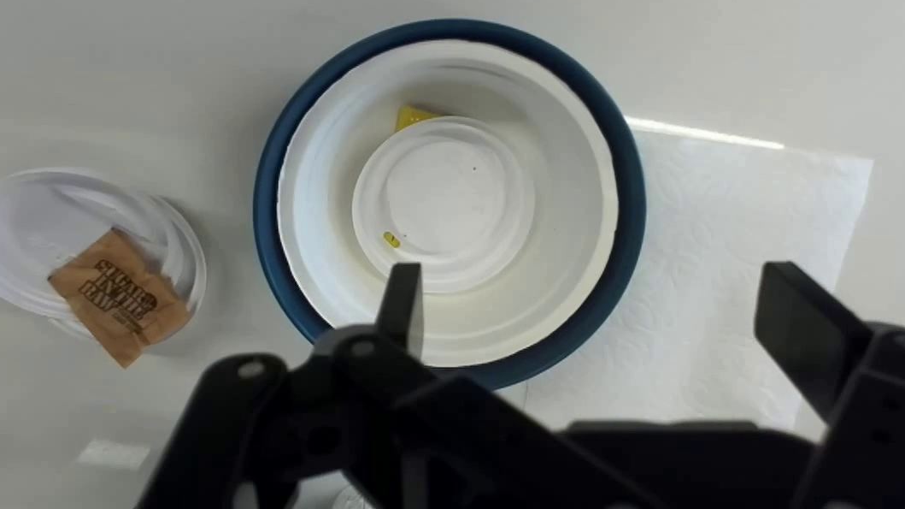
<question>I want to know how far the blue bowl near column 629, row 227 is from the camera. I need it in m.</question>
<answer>around 0.297 meters</answer>
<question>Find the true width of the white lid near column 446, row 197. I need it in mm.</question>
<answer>around 94 millimeters</answer>
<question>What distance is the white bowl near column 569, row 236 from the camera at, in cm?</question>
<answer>around 31.6 centimeters</answer>
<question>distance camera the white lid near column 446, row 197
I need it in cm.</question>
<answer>around 33.8 centimeters</answer>
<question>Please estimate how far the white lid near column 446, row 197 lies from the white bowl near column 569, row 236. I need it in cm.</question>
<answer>around 7.0 centimeters</answer>
